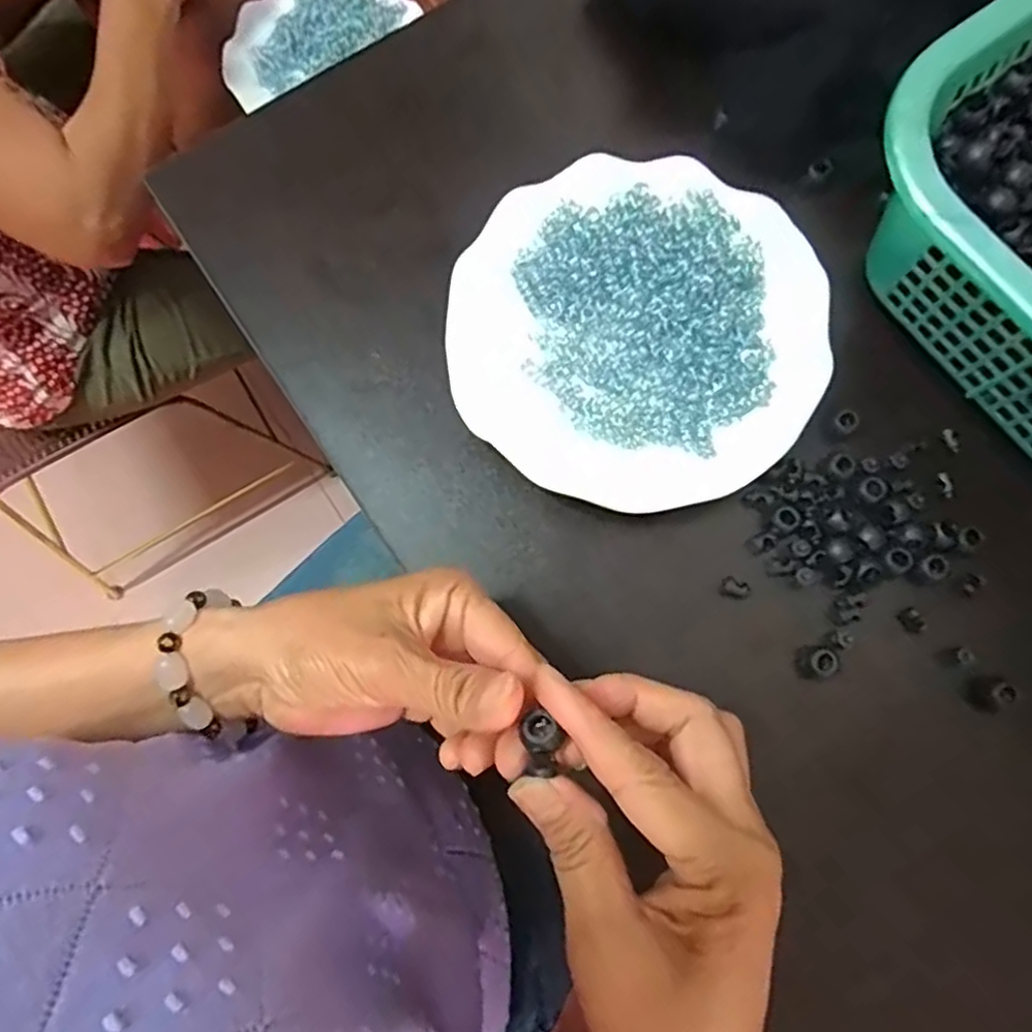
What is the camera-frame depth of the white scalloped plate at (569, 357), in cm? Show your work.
Opposite edges: (445, 340), (831, 340)
Real size across the line of sight ≈ 19.6 cm
Size in pixels = 831 - 445 = 386 px
Focal length ≈ 690 px
Depth = focal length × real size / size in pixels = 690 × 19.6 / 386 = 35.0 cm
